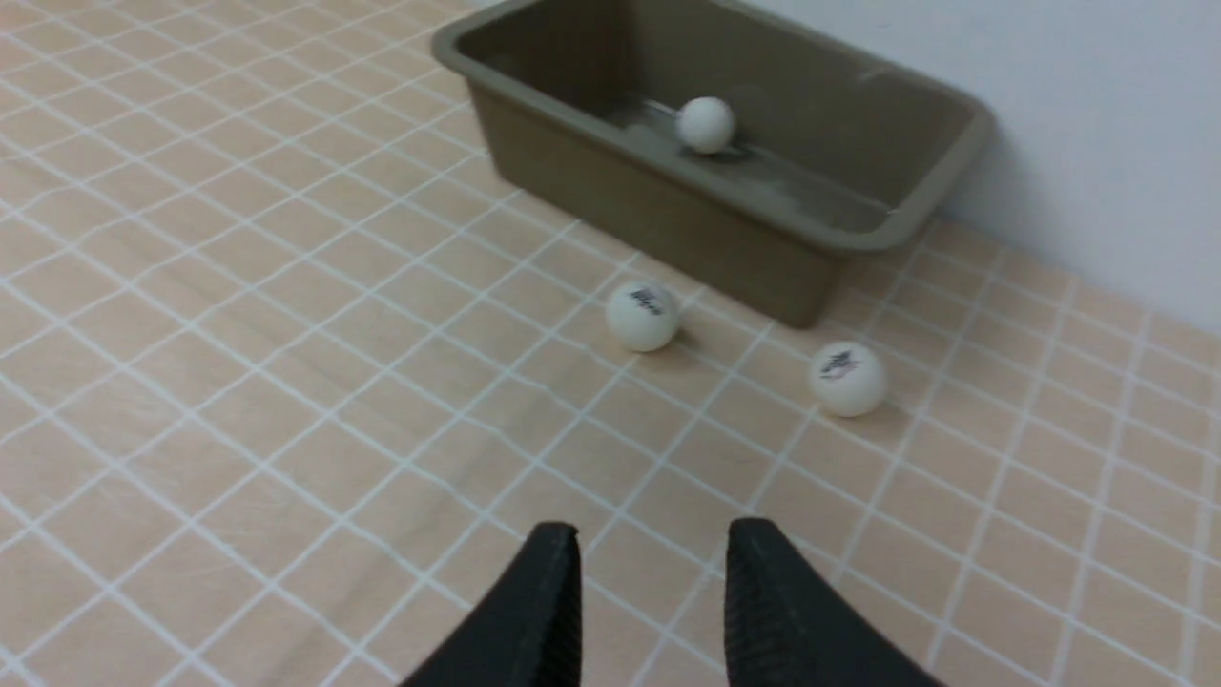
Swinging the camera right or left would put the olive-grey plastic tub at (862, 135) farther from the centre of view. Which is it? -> left
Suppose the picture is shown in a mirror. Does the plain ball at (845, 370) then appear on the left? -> yes
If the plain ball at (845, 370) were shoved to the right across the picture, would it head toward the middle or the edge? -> the edge
